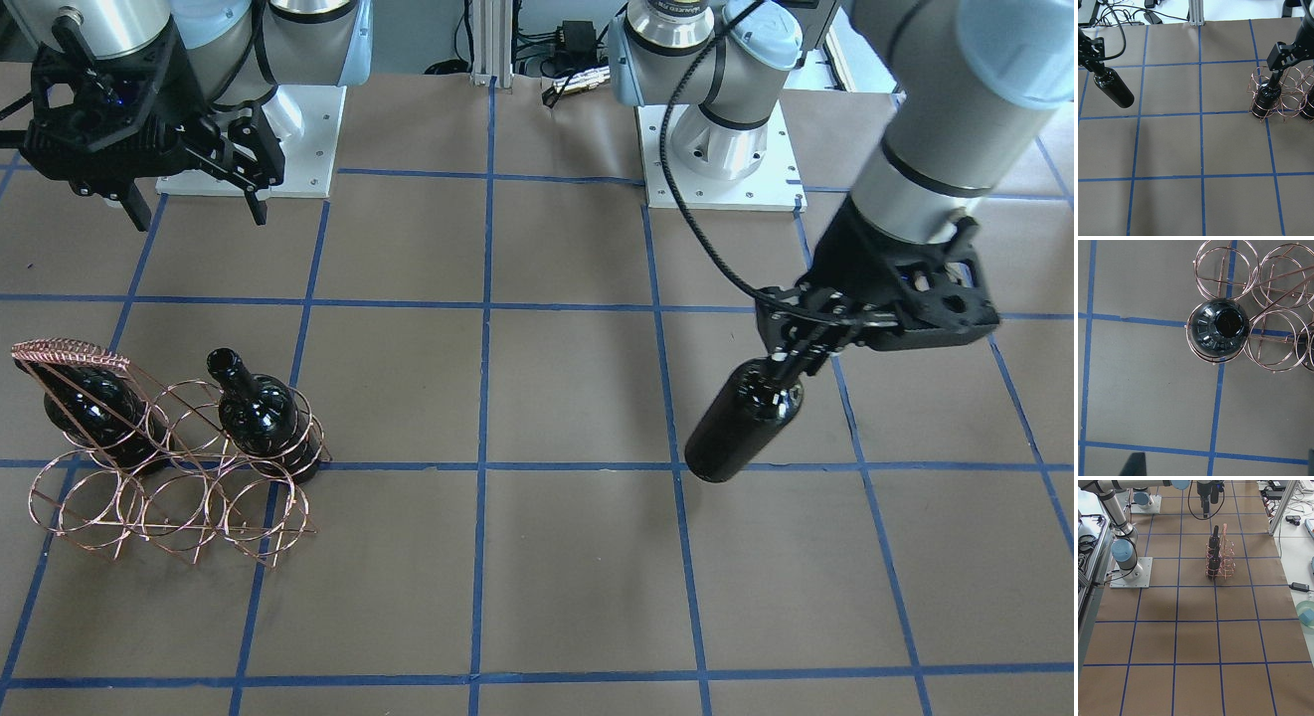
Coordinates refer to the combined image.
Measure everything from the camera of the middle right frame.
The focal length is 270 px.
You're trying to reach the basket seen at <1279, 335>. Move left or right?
right

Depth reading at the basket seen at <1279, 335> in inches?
19.0 in

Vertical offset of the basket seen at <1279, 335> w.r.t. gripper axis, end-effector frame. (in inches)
up 2.7 in

